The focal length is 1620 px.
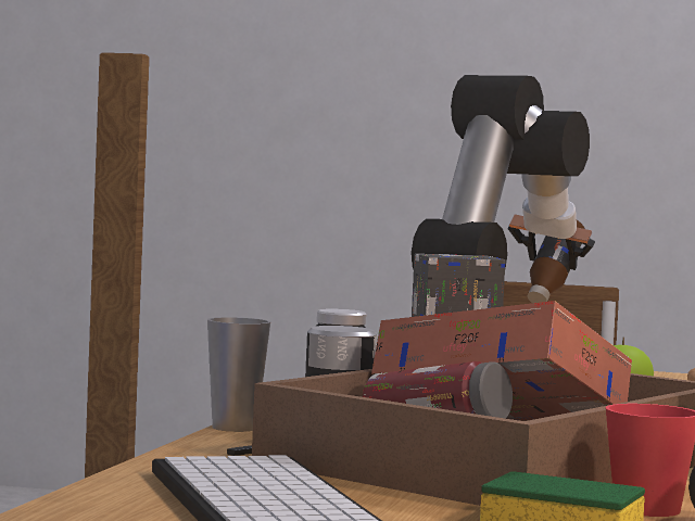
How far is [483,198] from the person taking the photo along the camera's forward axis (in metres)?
2.138

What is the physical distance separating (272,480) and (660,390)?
51.7cm

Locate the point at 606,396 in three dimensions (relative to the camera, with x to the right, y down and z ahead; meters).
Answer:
(0.255, 0.134, 1.592)

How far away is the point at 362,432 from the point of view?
4.749 feet

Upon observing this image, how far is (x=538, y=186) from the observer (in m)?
2.225

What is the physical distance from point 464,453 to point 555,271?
1.003 metres

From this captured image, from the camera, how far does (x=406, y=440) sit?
1.418 metres

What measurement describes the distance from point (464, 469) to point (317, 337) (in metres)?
0.350

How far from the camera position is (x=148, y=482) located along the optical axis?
1.413 meters

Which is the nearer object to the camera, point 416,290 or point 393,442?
point 393,442

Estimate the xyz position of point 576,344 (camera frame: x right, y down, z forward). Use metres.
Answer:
(0.220, 0.081, 1.557)

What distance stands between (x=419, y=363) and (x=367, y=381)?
0.055 m

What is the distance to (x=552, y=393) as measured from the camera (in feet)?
5.254

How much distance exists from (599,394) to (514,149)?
66.6cm

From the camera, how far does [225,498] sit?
4.187ft

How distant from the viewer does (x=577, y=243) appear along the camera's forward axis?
94.30 inches

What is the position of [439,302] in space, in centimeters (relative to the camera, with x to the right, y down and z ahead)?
(10.8, 4.9, 190.0)

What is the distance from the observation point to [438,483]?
139.9 cm

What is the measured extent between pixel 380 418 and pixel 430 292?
0.478 metres
